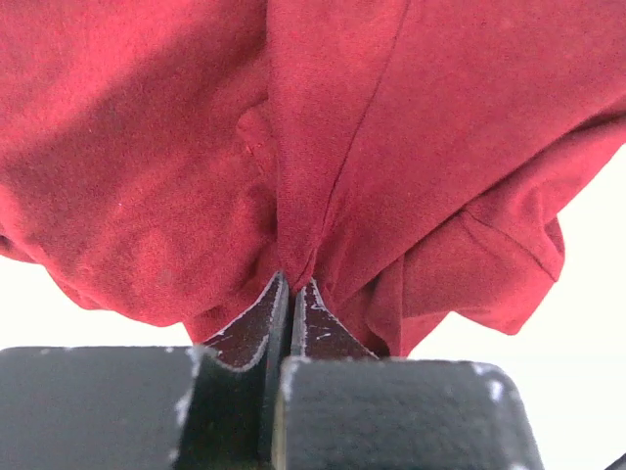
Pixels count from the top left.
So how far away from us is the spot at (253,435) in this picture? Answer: around 6.0cm
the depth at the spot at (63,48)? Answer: around 12.8cm
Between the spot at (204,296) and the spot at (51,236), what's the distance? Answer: around 6.2cm
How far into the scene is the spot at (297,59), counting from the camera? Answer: around 13.7cm
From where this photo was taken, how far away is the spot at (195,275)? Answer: around 14.8cm
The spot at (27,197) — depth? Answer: around 14.1cm
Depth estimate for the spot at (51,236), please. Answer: around 14.4cm
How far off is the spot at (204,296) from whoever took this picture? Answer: around 14.8cm
